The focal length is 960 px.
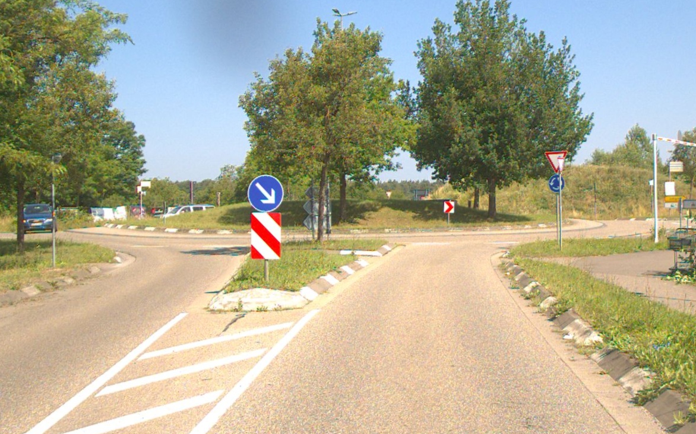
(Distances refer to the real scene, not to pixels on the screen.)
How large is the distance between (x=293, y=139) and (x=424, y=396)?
21.5 m

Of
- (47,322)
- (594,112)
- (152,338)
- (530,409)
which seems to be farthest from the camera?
(594,112)

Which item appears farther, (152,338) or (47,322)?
(47,322)

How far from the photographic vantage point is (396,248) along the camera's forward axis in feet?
110

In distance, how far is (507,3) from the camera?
4925cm

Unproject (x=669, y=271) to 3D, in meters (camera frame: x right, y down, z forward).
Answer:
(8.18, 1.34, 23.93)

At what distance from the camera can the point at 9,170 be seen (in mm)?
23022

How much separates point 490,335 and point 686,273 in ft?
43.5

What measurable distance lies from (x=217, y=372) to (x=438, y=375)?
203 centimetres

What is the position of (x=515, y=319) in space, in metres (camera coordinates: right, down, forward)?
(2.29, 1.34, 12.97)

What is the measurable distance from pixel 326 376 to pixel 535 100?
138ft

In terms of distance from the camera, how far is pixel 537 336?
1131 cm

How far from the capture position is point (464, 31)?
163ft

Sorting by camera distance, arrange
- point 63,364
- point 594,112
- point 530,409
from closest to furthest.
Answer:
point 530,409 → point 63,364 → point 594,112

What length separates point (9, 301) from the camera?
56.8 feet

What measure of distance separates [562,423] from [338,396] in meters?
1.88

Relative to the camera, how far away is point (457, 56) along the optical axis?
4840 cm

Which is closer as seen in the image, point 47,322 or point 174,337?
point 174,337

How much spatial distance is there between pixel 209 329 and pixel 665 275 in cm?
1443

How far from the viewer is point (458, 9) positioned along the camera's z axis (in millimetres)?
50691

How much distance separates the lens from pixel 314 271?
18645 millimetres

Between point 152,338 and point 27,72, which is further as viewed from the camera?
point 27,72

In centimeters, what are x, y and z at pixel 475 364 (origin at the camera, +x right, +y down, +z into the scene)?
(124, 137, 927)
